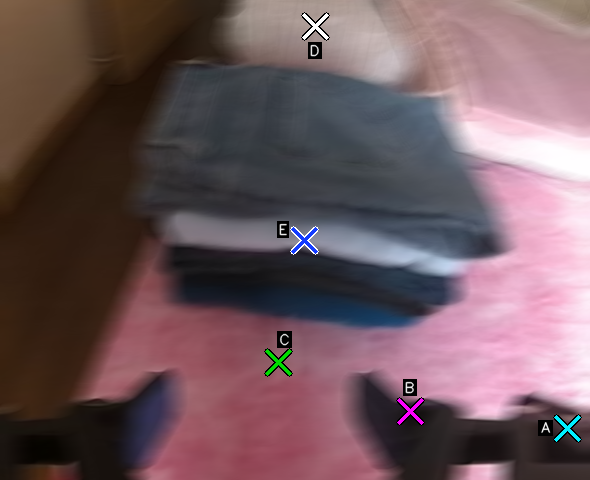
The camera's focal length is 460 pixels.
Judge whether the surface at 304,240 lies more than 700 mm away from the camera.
no
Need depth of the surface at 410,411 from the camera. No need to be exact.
100 mm
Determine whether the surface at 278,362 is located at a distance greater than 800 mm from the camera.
no
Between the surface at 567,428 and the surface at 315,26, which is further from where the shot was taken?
the surface at 315,26
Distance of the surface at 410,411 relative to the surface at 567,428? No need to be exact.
38 mm
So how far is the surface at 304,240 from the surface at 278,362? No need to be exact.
155 mm
